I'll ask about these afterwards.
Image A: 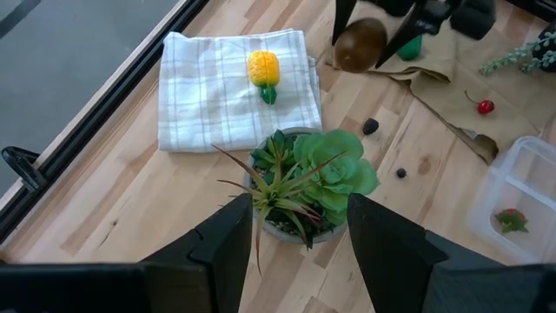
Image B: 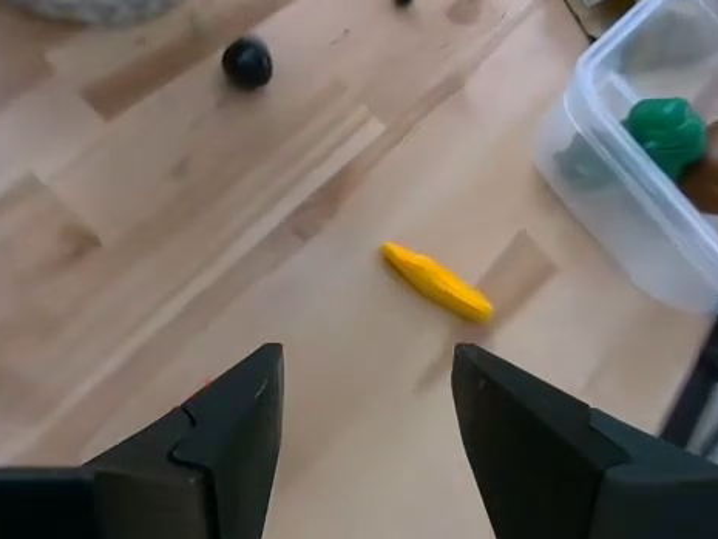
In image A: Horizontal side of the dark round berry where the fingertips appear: left
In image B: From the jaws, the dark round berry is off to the left as seen in the photo.
